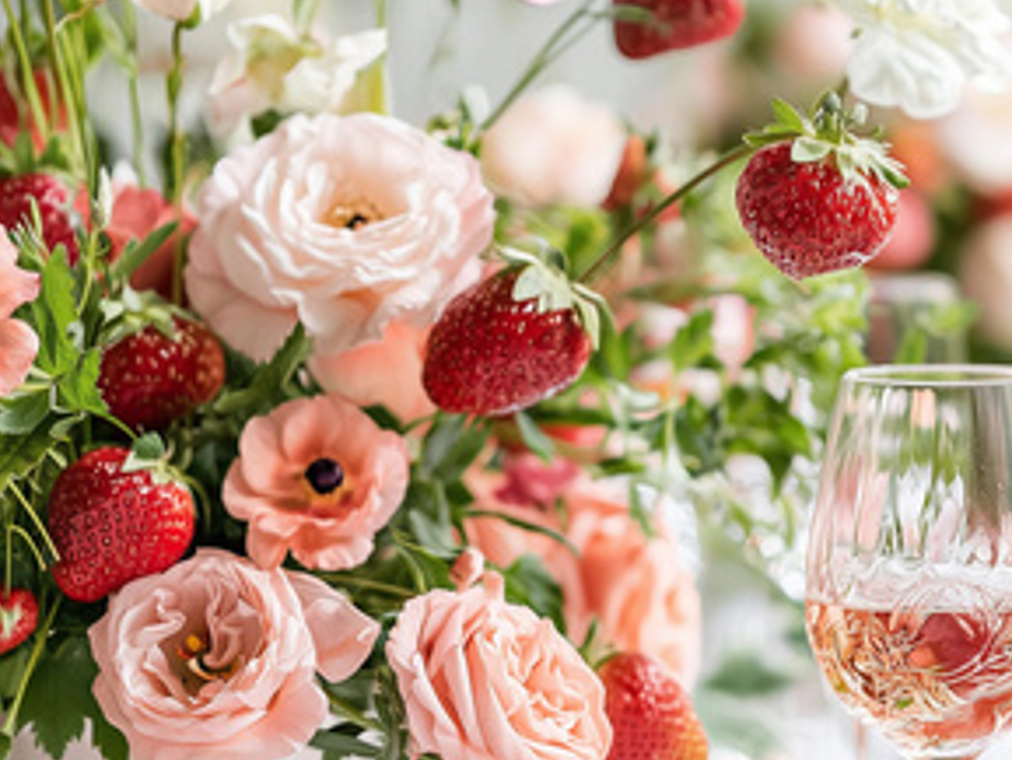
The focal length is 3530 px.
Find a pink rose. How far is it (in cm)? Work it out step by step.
Location: (334, 232)
Edge pixels: (187, 274), (488, 194)
Apparent size = sqrt((488 - 187)^2 + (274 - 194)^2) = 311 px
Physical size ≈ 9.0 cm
Depth = focal length * physical size / apparent size = 3530 * 9.0 / 311 = 102.2 cm
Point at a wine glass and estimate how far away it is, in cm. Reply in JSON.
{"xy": [947, 569], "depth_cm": 95.1}
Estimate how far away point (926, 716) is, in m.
0.96
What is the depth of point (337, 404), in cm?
101.2
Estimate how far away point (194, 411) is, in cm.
102.8
